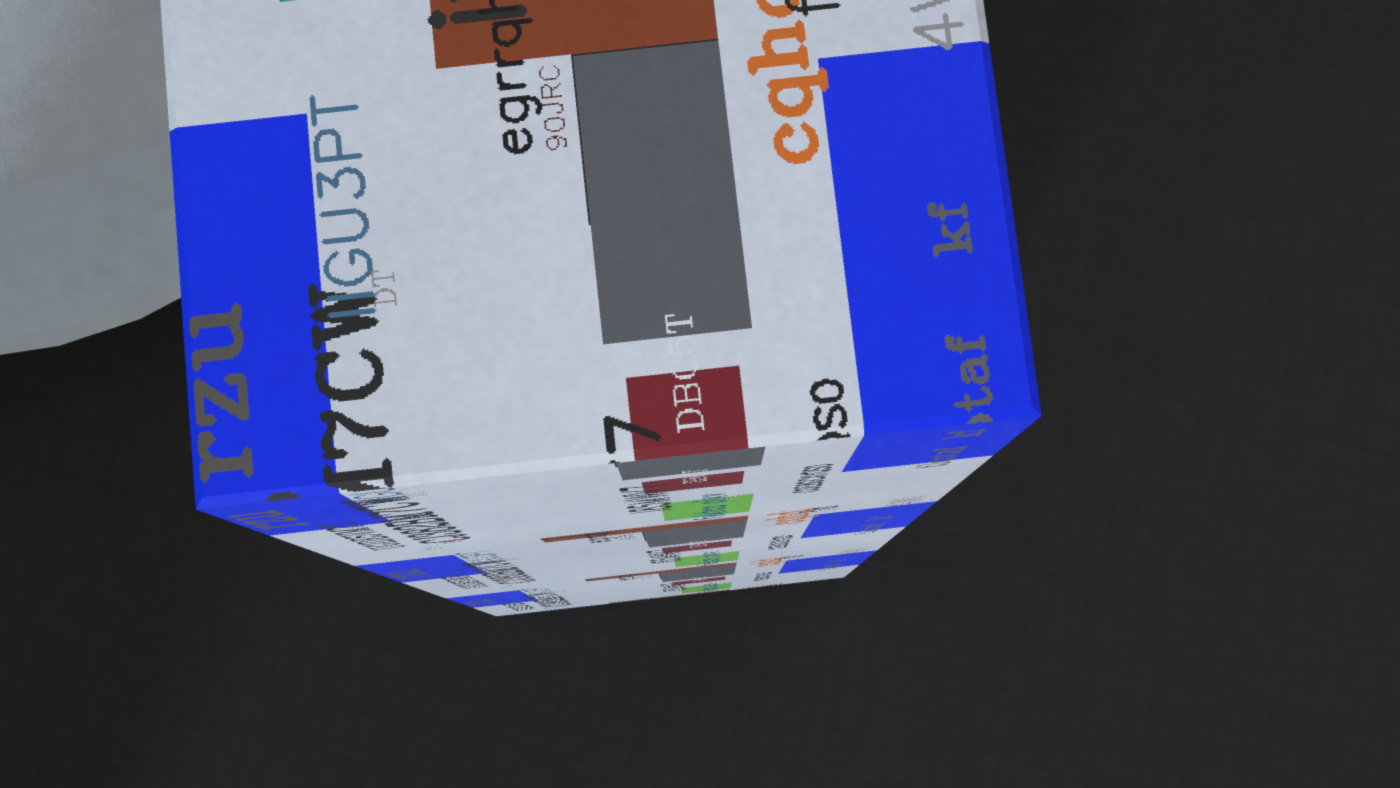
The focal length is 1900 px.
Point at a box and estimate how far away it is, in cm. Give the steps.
Position in the image: (592, 284)
Edge pixels: (182, 308), (1025, 308)
Apparent size = 1025 − 182 = 843 px
Actual size ≈ 6.7 cm
Depth = focal length × actual size ÷ apparent size = 1900 × 6.7 ÷ 843 = 15.1 cm
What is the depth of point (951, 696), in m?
0.360
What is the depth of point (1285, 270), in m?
0.372
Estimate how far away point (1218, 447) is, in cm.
36.7
